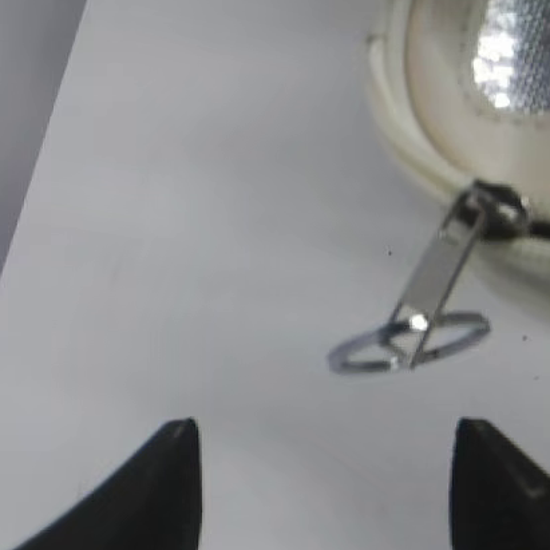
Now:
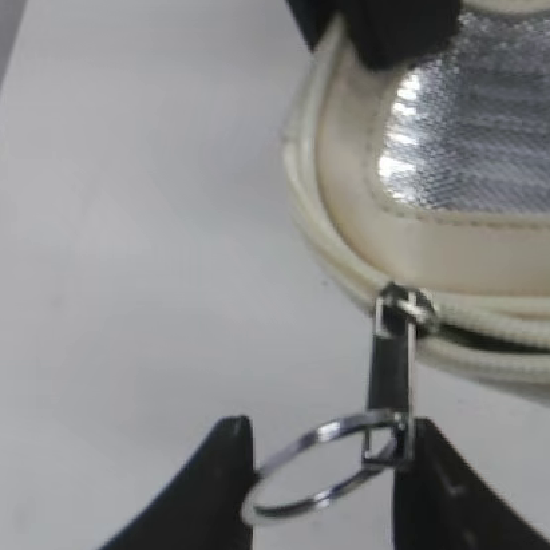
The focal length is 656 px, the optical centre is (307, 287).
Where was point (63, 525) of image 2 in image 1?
hidden
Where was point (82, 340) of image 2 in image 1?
[145, 313]
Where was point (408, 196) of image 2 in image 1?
[504, 98]
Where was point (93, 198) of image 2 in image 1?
[160, 174]
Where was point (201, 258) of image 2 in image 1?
[265, 232]
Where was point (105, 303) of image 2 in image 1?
[168, 276]
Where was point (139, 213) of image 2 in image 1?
[205, 188]
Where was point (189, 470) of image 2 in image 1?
on the gripper
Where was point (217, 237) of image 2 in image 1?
[282, 211]
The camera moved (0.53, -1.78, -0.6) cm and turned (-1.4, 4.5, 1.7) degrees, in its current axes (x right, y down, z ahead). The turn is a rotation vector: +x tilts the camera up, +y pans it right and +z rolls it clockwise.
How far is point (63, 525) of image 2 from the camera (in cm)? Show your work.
Same point in image 1: hidden, so can't triangulate
Depth: about 30.0 cm
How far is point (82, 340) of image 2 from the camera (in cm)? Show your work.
Same point in image 1: (145, 313)
Lens distortion: small
Corrected for the turn = (145, 313) rotated by (1.4, -4.5, -1.7) degrees = (90, 303)
Disparity in y = 303 - 340 = -37 px
Pixels from centre = 303 - 287 = 16 px
Depth = (focal length * move down - pixels from centre * move ahead) / disparity = (656 * (-1.78) - 16 * (-0.6)) / (-37) = (-1167.68 - (-9.6)) / (-37) = -1158.08 / (-37) = 31.3 cm
